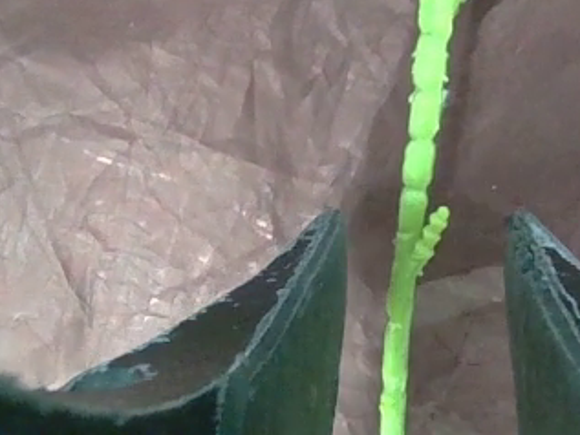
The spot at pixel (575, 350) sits 8.0cm from the camera.
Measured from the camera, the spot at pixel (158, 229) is 16.7cm away.
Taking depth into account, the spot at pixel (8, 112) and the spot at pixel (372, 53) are 7.4cm apart.
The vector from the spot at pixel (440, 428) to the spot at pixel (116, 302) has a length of 7.0cm.
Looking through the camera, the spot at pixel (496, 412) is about 16.0cm away.
